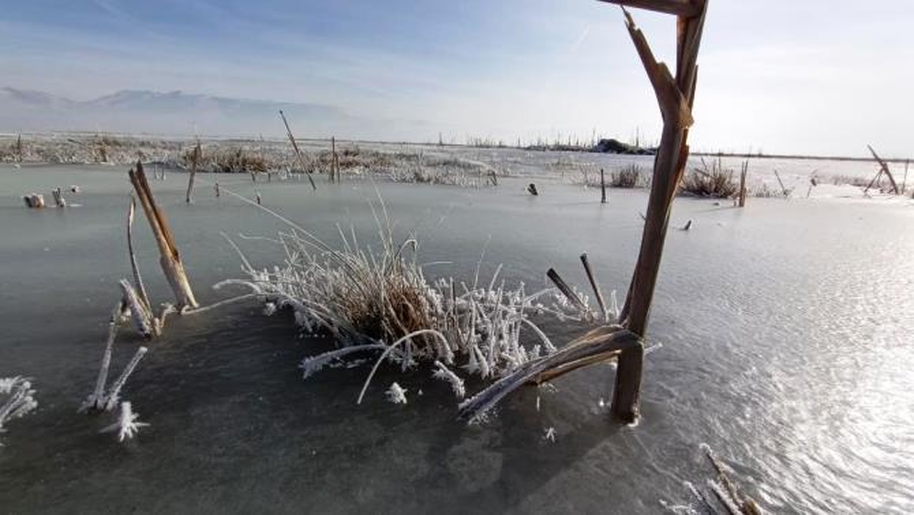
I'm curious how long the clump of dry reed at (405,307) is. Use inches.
14.7 inches
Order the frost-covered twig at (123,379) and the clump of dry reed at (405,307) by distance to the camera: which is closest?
the frost-covered twig
